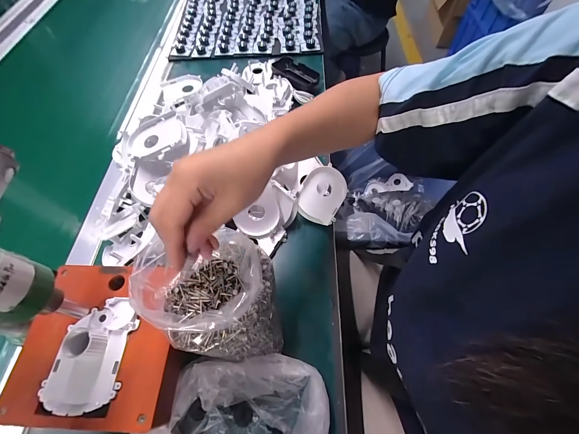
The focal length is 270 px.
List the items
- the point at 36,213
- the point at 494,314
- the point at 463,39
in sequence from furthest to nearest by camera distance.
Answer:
1. the point at 463,39
2. the point at 36,213
3. the point at 494,314

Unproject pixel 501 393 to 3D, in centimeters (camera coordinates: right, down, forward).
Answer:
(14.2, 11.8, 18.2)

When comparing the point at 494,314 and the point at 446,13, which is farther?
the point at 446,13

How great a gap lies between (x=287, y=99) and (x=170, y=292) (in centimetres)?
39.5

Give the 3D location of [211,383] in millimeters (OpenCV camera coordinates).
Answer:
(-73, 156, 254)

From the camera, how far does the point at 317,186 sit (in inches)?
16.29

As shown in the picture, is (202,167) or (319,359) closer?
(202,167)

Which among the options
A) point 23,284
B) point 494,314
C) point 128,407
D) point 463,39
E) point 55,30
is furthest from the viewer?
point 463,39

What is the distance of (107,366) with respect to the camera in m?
0.262

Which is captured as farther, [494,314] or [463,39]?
[463,39]

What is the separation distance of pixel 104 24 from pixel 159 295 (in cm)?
122.3

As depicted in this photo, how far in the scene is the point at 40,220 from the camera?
0.857 meters

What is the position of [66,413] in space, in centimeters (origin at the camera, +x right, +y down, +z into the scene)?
(-19.9, 17.6, 24.3)

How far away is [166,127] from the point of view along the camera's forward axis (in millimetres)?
403

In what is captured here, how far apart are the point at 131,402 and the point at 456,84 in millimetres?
417

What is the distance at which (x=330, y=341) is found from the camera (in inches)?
13.39

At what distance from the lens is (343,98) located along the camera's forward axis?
31.4cm

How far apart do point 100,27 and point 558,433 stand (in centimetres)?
145.5

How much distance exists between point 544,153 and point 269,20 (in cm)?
68.8

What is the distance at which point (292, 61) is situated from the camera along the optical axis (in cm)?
58.5

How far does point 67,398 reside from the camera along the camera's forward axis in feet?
0.824

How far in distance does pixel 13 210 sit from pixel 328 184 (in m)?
0.947

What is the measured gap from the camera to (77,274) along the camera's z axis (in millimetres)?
310
